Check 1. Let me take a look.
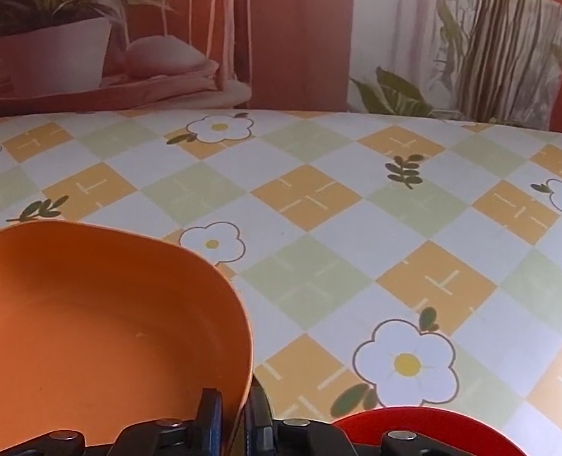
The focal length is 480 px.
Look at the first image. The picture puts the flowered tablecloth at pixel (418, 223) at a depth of 32.4cm.
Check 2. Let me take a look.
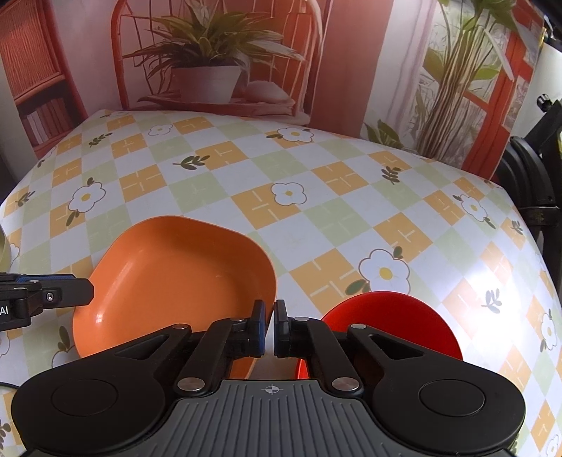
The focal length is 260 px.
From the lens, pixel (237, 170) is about 31.9cm away.
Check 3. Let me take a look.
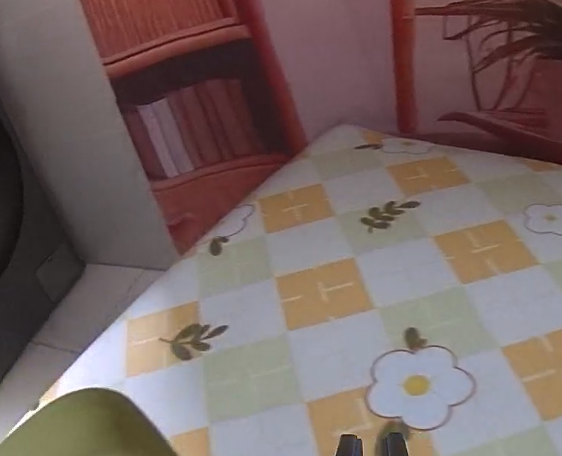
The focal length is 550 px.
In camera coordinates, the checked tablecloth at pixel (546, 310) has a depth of 30.0cm.
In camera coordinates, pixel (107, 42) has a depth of 59.5cm.
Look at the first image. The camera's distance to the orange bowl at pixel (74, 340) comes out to 16.9cm.
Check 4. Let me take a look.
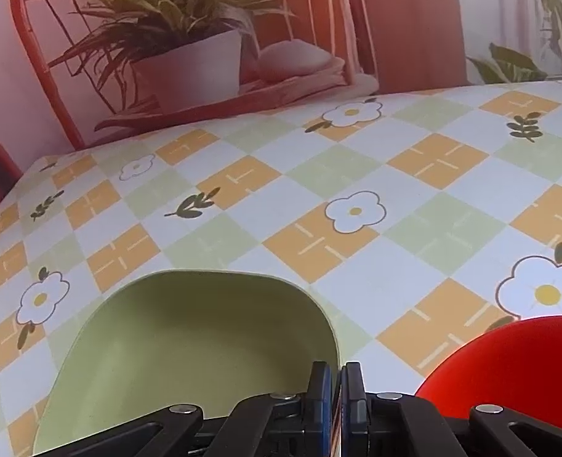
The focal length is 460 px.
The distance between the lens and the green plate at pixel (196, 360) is 19.3cm.
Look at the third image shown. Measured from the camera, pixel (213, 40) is 57.4cm away.
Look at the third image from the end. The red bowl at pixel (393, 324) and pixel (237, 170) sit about 24.9cm from each other.
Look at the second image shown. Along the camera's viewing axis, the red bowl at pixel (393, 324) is 16.6cm out.
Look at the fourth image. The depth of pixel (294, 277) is 28.2cm.
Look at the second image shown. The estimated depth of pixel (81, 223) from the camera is 25.6cm.
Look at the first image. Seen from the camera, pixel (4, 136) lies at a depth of 41.5cm.
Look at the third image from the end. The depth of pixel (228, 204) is 28.2cm.
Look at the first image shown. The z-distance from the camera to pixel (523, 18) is 49.3cm.
